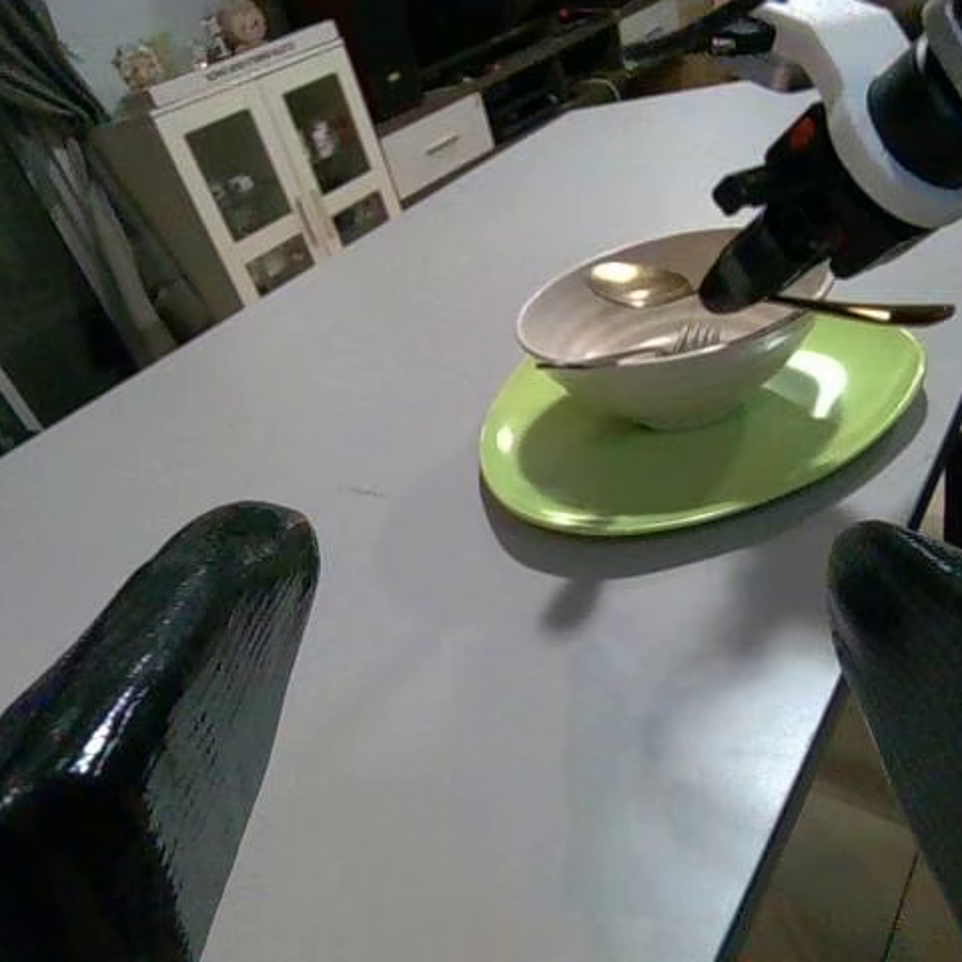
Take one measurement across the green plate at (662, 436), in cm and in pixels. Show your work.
Actual size: about 19.8 cm
Endpoints: (482, 463), (910, 399)
Apparent size = sqrt((910 - 482)^2 + (463 - 399)^2) = 433 px
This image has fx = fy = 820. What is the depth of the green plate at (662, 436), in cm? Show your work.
Distance from the camera = focal length * actual size / apparent size = 820 * 19.8 / 433 = 37.5 cm
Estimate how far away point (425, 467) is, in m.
0.45
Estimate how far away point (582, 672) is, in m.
0.29
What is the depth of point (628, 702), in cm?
27.8
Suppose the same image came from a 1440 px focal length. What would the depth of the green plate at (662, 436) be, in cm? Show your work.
Distance from the camera = focal length * actual size / apparent size = 1440 * 19.8 / 433 = 65.8 cm
